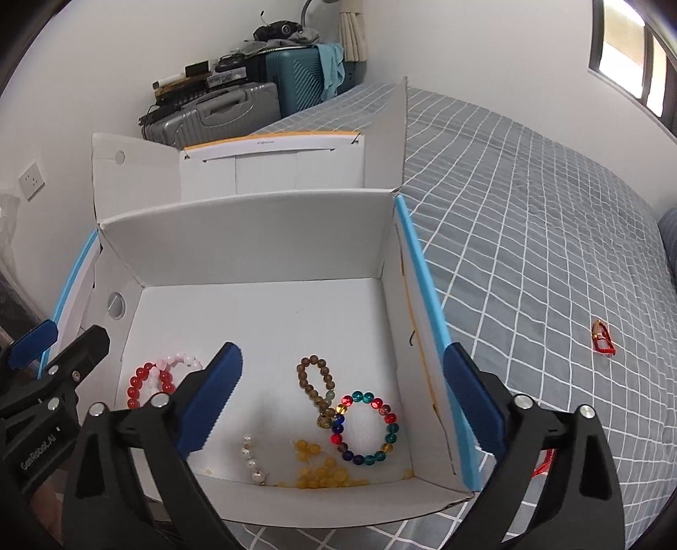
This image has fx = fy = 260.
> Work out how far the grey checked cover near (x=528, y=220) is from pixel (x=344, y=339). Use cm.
Looks like 45.3 cm.
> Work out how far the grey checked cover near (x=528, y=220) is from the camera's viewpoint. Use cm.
Around 43.4 cm.
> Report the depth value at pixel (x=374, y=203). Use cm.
22.7 cm, roughly.
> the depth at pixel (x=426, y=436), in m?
I'd say 0.154 m.
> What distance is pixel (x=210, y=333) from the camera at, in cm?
Pixel (x=210, y=333) sits about 25.9 cm away.
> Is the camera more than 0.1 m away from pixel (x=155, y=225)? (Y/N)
Y
